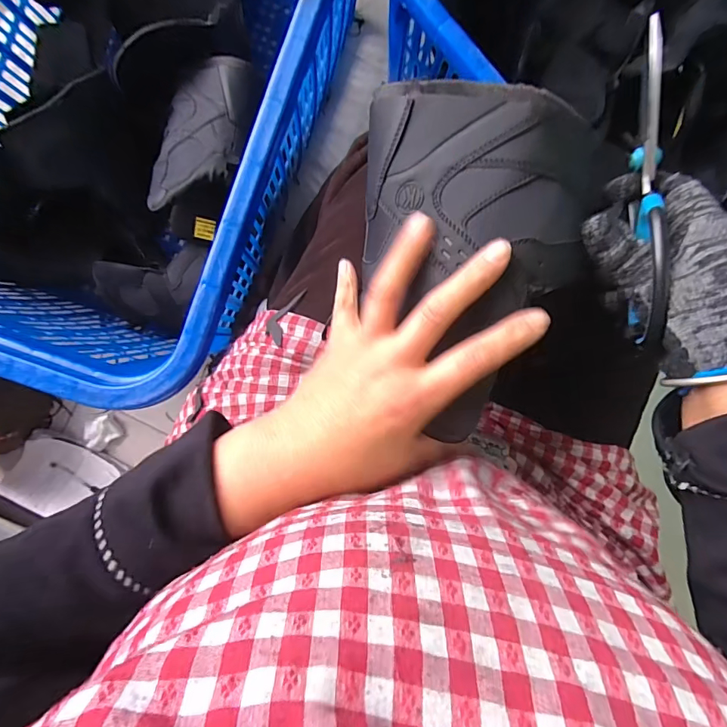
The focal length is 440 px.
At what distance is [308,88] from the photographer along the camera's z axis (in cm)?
60.8

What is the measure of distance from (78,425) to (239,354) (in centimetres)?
61.1

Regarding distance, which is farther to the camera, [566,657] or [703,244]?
[703,244]

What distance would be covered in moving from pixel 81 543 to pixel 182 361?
0.228 metres

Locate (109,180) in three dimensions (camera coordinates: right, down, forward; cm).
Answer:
(-37.7, -27.1, 65.0)

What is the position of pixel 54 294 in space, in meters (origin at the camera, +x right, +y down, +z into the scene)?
(-0.574, -0.129, 0.815)

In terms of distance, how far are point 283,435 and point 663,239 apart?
249 millimetres

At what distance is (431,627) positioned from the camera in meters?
0.150

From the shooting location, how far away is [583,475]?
0.368 meters

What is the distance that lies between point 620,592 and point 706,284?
18.0 centimetres

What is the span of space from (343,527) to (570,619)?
0.094 meters

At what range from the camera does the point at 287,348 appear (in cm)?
38.0

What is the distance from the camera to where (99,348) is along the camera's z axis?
56.5 cm

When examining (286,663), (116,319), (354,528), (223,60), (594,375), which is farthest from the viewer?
(116,319)

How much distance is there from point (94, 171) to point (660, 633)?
79.4cm

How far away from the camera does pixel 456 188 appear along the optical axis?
10.31 inches

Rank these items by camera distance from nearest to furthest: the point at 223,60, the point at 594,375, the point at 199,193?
1. the point at 594,375
2. the point at 223,60
3. the point at 199,193

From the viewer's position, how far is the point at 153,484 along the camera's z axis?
0.759 ft

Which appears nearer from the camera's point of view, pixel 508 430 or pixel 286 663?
pixel 286 663

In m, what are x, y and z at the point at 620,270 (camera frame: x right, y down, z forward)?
(0.160, -0.058, 0.273)

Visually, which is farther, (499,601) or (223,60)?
(223,60)

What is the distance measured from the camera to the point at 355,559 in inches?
6.77

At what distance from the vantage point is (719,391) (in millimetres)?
255
